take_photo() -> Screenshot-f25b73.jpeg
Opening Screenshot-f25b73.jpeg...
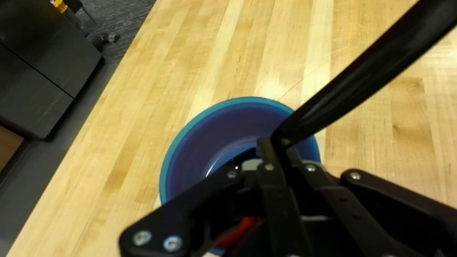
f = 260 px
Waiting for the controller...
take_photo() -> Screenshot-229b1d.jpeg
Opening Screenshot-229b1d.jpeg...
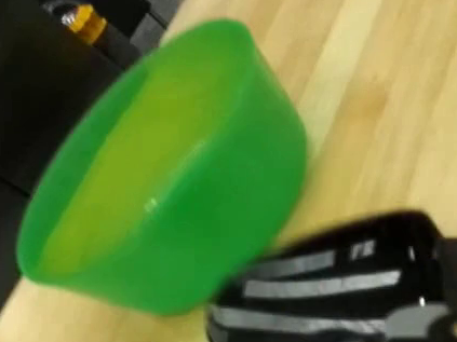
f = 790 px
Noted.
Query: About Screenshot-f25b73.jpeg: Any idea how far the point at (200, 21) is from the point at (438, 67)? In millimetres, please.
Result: approx. 325 mm
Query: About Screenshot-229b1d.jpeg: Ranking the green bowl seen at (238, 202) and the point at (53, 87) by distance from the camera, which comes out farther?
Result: the point at (53, 87)
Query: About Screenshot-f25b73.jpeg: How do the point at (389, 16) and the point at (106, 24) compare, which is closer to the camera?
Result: the point at (389, 16)
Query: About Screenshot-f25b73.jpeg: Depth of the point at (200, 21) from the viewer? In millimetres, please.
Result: approx. 427 mm
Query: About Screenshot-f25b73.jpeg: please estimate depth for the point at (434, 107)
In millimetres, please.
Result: approx. 221 mm
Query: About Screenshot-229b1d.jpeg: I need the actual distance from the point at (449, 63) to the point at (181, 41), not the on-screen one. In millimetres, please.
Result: approx. 119 mm
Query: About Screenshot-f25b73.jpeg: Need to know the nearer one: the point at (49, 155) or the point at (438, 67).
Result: the point at (438, 67)
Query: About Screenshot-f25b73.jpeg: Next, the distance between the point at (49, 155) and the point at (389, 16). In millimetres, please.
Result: approx. 2364 mm
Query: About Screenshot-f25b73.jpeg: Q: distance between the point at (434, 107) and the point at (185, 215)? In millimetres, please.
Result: approx. 233 mm
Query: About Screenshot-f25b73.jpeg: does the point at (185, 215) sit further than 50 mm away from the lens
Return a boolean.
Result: true
